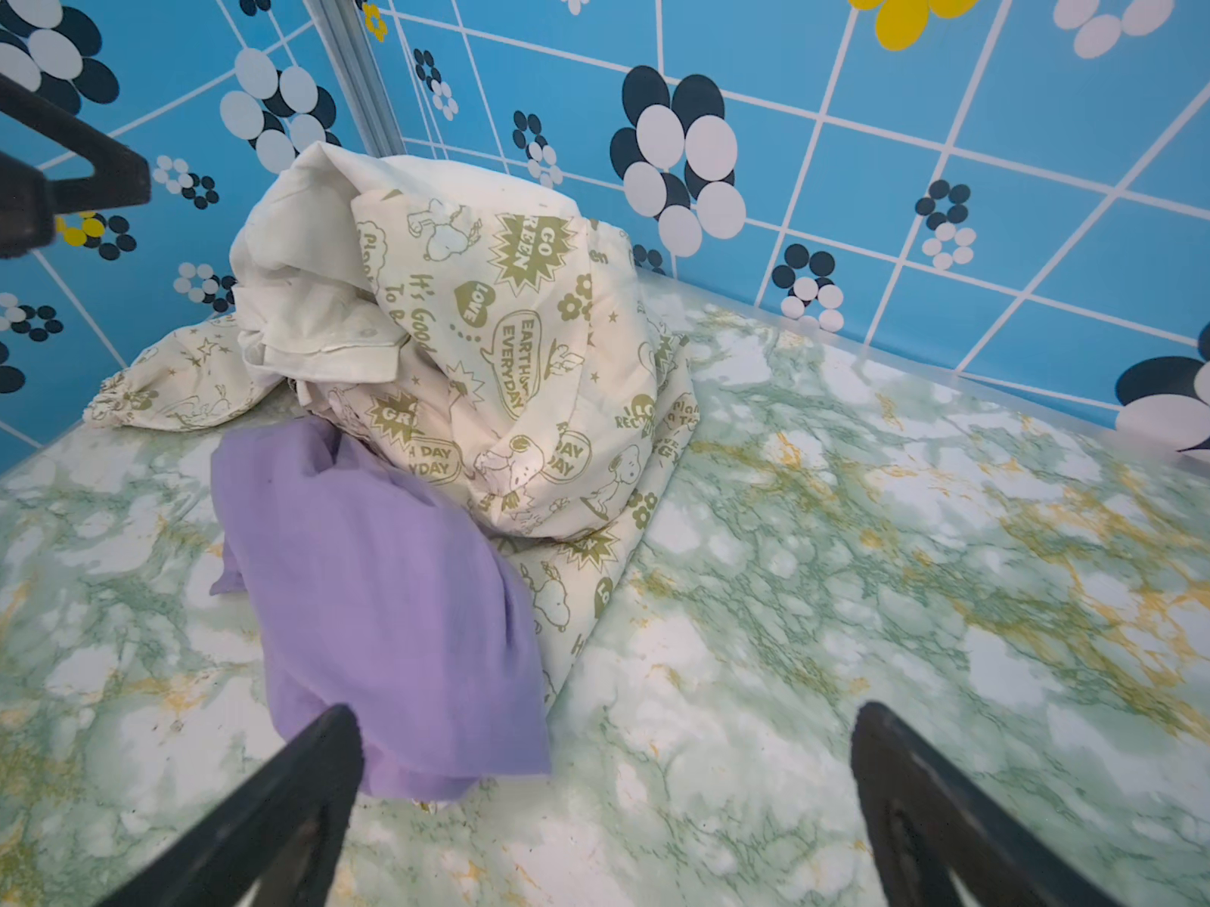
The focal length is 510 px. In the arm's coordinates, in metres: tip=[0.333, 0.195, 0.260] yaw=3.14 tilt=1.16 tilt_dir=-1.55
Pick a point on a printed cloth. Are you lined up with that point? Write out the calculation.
Printed cloth: at (528, 354)
Where the gripper would land if lowered vertically: (621, 834)
Offset right in the image ≈ -0.052 m
Offset up in the image ≈ 0.244 m
Image right, in the arm's axes = (cos(yaw), sin(yaw)) = (cos(3.14), sin(3.14)) = (-1.000, 0.002)
Image up, in the arm's axes = (-sin(yaw), cos(yaw)) = (-0.002, -1.000)
Move = offset right * image right + offset up * image up = -0.052 * (-1.000, 0.002) + 0.244 * (-0.002, -1.000) = (0.052, -0.244) m
New position = tip + move = (0.333, 0.195) + (0.052, -0.244) = (0.385, -0.049) m
Length of the move = sqrt(0.052^2 + (-0.244)^2) = 0.249 m
Lined up (within 0.02 m)? 0.249 >= 0.02, so no
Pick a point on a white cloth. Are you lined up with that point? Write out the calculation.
White cloth: at (301, 259)
Where the gripper would land if lowered vertically: (621, 834)
Offset right in the image ≈ -0.206 m
Offset up in the image ≈ 0.291 m
Image right, in the arm's axes = (cos(yaw), sin(yaw)) = (cos(3.14), sin(3.14)) = (-1.000, 0.002)
Image up, in the arm's axes = (-sin(yaw), cos(yaw)) = (-0.002, -1.000)
Move = offset right * image right + offset up * image up = -0.206 * (-1.000, 0.002) + 0.291 * (-0.002, -1.000) = (0.205, -0.291) m
New position = tip + move = (0.333, 0.195) + (0.205, -0.291) = (0.538, -0.096) m
Length of the move = sqrt(0.205^2 + (-0.291)^2) = 0.356 m
Lined up (within 0.02 m)? 0.356 >= 0.02, so no
